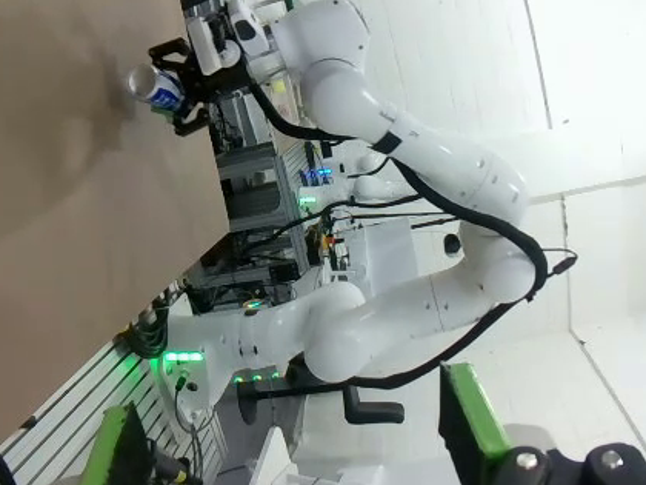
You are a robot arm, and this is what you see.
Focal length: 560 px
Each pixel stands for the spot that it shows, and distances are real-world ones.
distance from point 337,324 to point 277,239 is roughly 199 centimeters
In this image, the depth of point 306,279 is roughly 296 centimeters.
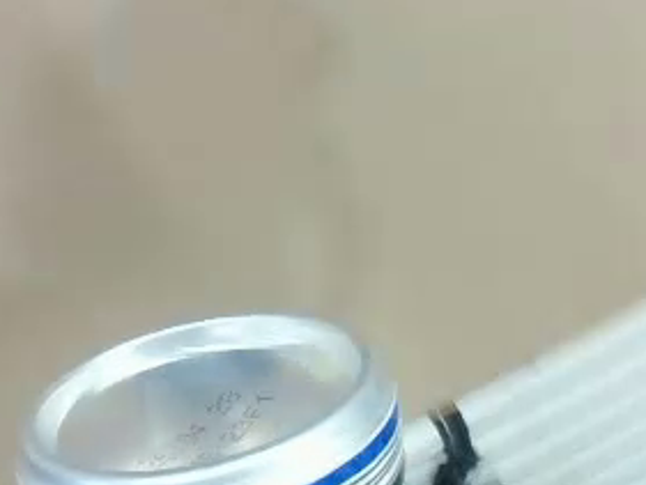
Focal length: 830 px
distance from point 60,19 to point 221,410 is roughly 30 centimeters
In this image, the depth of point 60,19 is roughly 35 centimeters.
